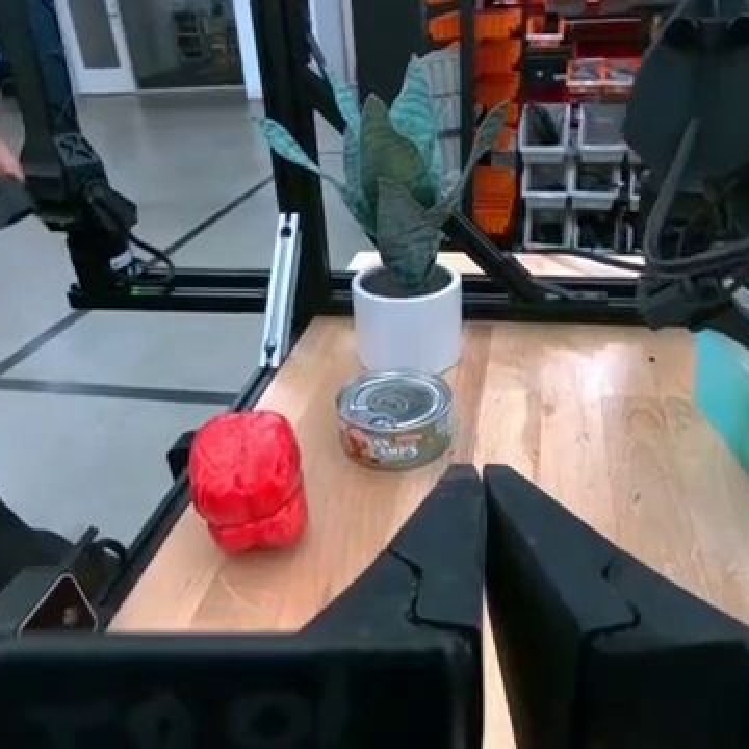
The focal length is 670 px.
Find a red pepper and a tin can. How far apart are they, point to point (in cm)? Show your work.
Red pepper: pixel (244, 469), depth ≈ 38.5 cm
Tin can: pixel (396, 404), depth ≈ 47.6 cm
Difference in the image plane ≈ 9.1 cm
Depth difference = 47.6 − 38.5 = 9.1 cm
Straight-line distance = √(difference in the image plane² + depth difference²) = √(9.1² + 9.1²) = 12.9 cm
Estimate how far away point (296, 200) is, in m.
0.625
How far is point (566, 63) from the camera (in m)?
2.096
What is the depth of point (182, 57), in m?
5.555
